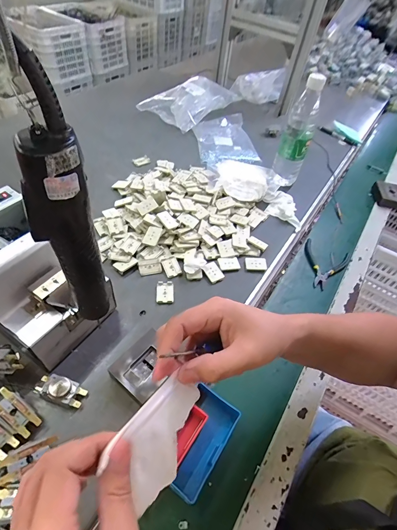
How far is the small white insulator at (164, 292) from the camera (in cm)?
48.4
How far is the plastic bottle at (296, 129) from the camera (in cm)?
65.8
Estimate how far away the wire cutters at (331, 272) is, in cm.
60.6
